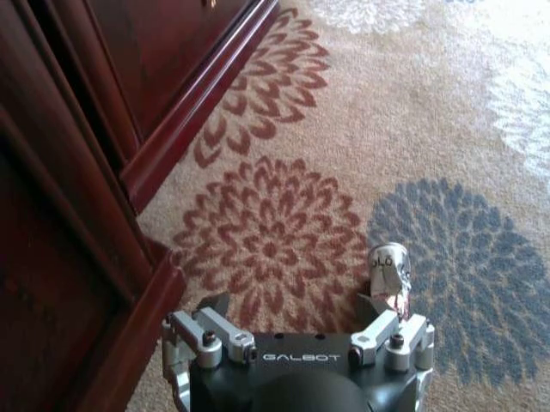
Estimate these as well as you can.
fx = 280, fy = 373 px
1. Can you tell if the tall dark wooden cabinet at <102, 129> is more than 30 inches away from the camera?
no
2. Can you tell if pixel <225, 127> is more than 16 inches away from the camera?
yes
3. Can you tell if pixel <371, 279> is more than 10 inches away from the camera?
yes
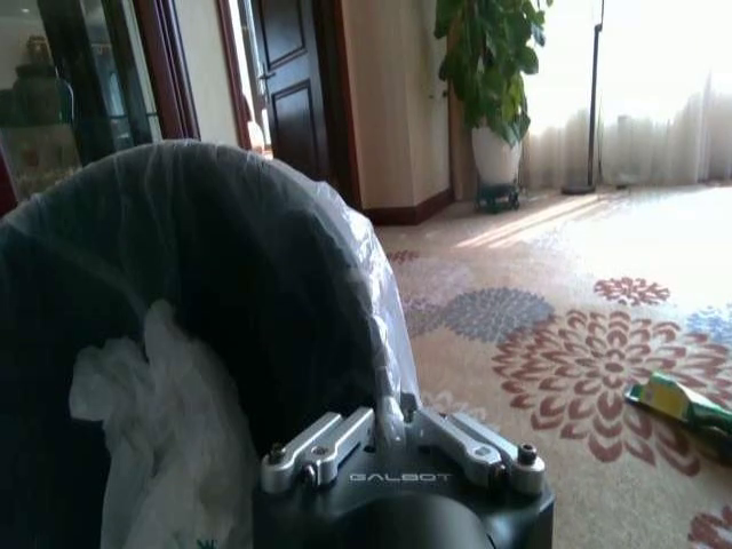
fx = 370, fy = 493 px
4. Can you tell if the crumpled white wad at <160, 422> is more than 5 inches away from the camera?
yes
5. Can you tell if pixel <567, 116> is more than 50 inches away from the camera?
yes
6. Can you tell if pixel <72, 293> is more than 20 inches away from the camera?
no
